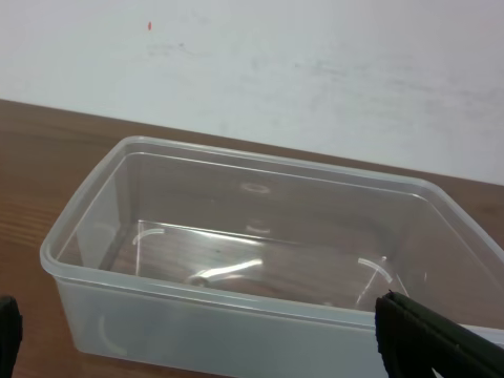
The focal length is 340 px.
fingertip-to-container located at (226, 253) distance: 27cm
